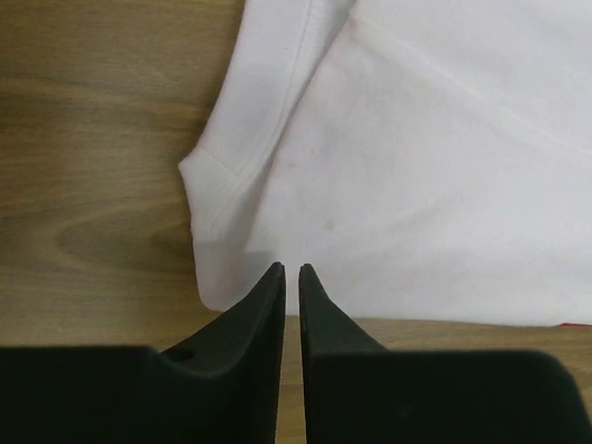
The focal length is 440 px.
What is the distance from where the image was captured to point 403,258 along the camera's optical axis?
179 mm

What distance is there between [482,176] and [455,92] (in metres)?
0.04

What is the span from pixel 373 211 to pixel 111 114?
10.5 cm

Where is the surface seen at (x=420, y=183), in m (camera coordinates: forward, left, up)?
(0.176, -0.051, 0.016)

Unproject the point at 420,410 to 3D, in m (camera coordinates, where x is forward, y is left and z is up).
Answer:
(0.031, -0.009, -0.013)

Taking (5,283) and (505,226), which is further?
(505,226)

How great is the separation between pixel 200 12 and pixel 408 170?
0.10m

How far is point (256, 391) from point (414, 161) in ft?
0.42

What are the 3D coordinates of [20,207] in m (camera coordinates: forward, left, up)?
(0.159, 0.099, 0.005)

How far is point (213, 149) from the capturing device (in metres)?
0.16

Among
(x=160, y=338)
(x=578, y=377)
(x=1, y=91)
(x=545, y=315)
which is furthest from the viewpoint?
(x=578, y=377)

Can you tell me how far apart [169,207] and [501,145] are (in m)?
0.14

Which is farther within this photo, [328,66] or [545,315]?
[545,315]

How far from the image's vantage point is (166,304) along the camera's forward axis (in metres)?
0.18

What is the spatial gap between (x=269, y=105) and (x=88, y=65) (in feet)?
0.21

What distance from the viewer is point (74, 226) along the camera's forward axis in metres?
0.16

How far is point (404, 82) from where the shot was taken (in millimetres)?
169

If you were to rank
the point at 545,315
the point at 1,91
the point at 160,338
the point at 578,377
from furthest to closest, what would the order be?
the point at 578,377
the point at 545,315
the point at 160,338
the point at 1,91

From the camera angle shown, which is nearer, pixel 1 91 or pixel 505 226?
pixel 1 91

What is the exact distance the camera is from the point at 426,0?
0.17m

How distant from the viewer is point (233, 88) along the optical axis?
0.16 m

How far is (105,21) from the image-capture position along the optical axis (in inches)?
6.06

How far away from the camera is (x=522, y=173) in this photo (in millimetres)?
191
